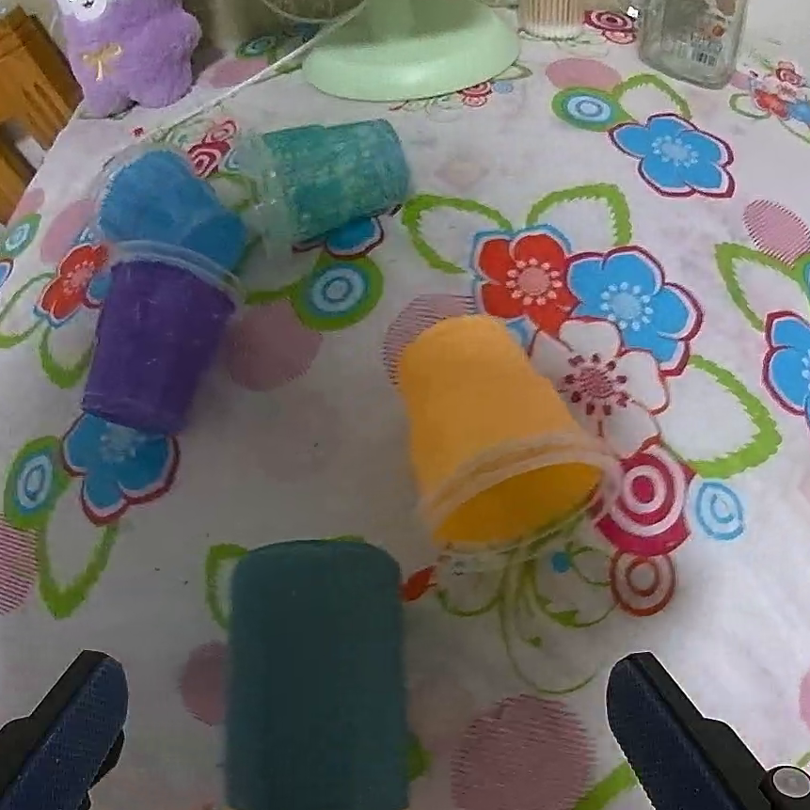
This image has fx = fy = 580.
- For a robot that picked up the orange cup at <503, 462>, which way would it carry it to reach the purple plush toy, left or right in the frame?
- left
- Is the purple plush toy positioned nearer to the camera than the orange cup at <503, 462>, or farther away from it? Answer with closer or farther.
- farther
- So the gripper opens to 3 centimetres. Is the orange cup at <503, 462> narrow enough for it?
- no
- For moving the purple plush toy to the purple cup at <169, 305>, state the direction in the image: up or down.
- down
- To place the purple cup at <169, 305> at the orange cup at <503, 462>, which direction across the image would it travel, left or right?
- right
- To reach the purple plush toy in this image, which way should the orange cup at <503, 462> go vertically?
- up
